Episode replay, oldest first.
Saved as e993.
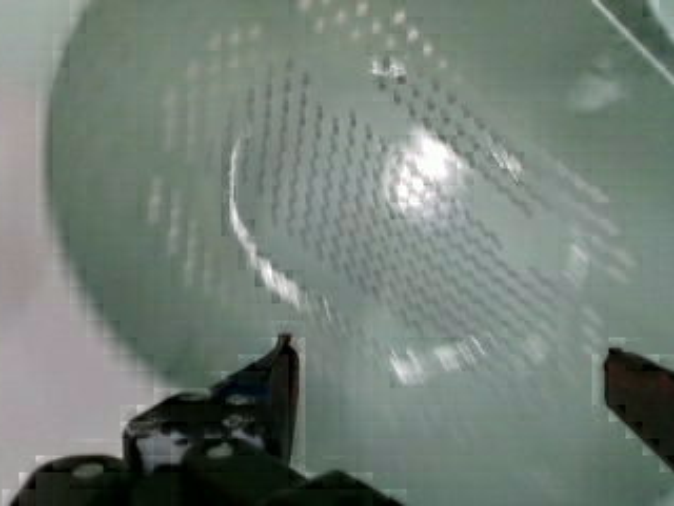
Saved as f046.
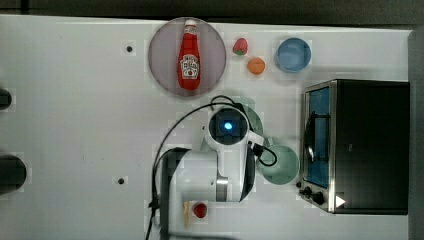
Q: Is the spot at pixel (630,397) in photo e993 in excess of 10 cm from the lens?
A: Yes
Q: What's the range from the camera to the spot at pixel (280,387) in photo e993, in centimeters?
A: 13.1 cm
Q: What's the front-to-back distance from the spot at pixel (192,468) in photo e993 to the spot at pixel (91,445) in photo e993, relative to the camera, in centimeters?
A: 16.5 cm
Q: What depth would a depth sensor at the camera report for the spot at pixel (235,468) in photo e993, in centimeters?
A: 9.6 cm
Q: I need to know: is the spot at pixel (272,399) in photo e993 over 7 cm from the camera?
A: Yes
